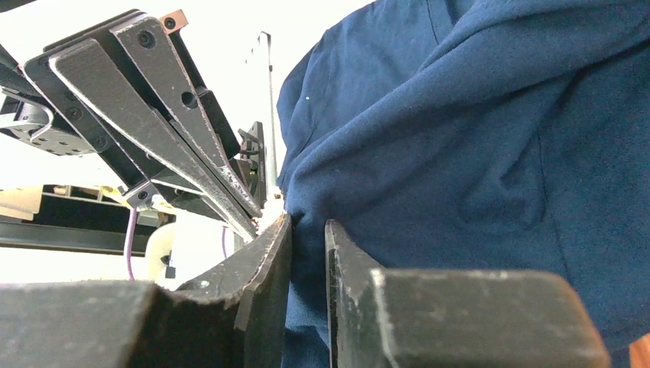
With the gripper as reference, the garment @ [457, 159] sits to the right.
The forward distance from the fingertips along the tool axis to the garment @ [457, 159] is 38 mm.
